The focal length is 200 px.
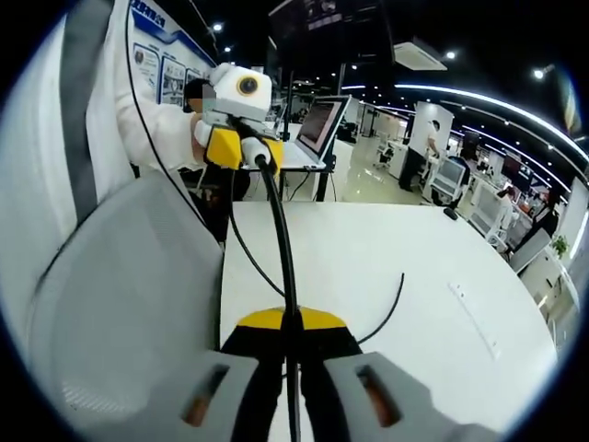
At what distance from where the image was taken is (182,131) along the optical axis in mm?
231

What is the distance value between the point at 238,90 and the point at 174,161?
6.20 inches

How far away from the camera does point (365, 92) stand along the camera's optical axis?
452.5 cm

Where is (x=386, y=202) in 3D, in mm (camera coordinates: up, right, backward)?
(303, 1387, -2679)

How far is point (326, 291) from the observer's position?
376 mm

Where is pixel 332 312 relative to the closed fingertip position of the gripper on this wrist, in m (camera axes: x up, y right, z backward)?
(-0.108, 0.067, -0.207)

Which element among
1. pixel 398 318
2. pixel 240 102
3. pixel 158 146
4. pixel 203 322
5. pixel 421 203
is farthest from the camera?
pixel 421 203

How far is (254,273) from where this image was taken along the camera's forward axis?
1.303 feet

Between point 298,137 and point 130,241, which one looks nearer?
point 130,241

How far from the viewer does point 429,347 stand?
9.99 inches

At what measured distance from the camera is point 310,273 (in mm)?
413

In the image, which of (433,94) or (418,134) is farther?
(433,94)

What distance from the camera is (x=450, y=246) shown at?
0.562 meters

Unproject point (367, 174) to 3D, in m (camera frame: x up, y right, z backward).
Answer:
(0.986, 1.505, -3.727)

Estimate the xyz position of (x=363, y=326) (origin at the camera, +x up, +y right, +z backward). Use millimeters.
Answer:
(-194, 129, -308)

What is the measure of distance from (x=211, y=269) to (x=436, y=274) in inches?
23.14

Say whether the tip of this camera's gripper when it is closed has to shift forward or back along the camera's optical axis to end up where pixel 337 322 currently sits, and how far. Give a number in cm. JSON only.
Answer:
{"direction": "back", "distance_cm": 3.9}

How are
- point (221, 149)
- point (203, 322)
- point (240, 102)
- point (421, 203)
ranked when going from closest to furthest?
point (221, 149) < point (240, 102) < point (203, 322) < point (421, 203)

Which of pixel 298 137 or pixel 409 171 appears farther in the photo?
pixel 409 171

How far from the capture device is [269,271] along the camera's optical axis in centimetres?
40.7

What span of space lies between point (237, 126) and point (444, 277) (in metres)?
0.608

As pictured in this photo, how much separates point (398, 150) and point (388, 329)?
4.180m

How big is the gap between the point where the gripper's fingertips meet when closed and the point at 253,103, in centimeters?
21.5

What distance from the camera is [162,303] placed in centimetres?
21.0

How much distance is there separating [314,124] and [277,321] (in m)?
0.730

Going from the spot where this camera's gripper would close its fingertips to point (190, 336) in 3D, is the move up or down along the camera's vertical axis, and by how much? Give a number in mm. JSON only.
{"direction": "down", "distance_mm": 115}

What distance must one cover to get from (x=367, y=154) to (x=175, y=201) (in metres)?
5.260
